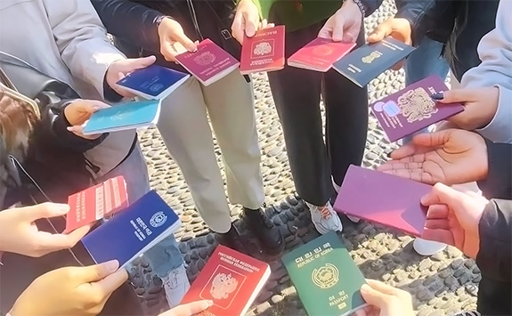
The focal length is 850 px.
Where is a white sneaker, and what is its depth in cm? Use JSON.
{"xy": [175, 286], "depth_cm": 318.7}
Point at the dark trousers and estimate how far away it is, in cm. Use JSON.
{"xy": [309, 120], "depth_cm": 313.5}
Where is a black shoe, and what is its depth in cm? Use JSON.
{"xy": [264, 230], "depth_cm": 335.2}
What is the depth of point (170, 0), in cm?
286.4
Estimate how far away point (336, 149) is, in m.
3.29
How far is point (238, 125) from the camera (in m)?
3.09
